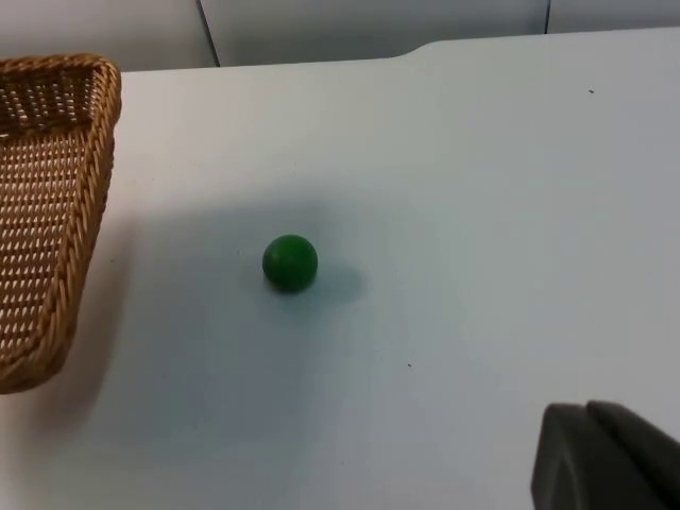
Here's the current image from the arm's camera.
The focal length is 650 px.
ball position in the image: column 290, row 261
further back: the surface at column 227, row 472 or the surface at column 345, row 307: The surface at column 345, row 307.
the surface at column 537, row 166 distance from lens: 588 mm.
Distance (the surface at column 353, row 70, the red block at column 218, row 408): No red block in this image.
